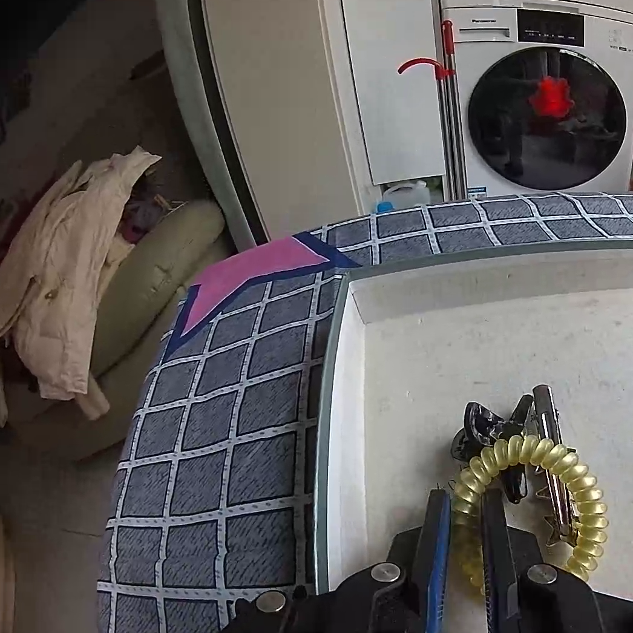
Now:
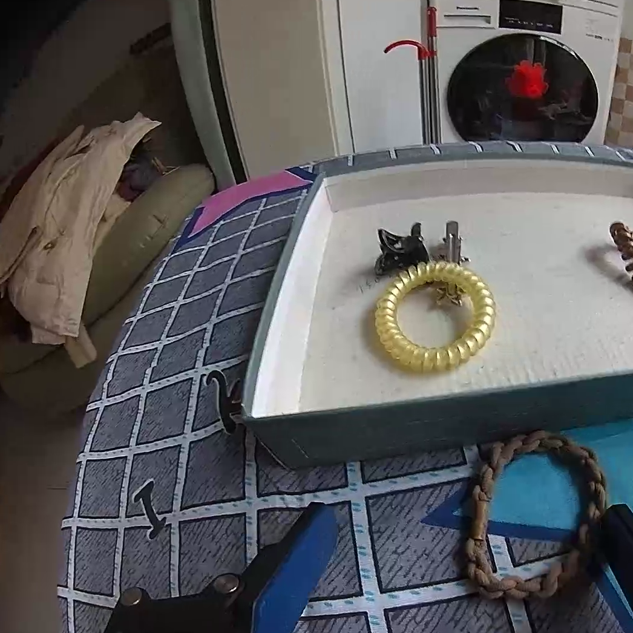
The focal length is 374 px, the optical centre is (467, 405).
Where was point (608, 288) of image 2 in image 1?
out of view
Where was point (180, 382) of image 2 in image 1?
[201, 598]
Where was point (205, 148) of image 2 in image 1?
[211, 182]
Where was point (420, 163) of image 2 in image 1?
[472, 260]
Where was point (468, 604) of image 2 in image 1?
out of view
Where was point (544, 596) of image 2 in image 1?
out of view
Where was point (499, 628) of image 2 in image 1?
out of view
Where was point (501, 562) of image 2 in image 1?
out of view
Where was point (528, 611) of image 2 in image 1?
out of view
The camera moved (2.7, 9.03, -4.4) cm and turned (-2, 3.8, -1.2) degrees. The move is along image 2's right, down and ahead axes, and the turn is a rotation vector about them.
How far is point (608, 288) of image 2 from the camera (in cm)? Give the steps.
In image 1: out of view, so can't triangulate
Depth by eye ≈ 18.6 cm
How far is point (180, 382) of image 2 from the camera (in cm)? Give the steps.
In image 1: (201, 598)
Lens distortion: too large to triangulate
Depth by eye ≈ 15.6 cm
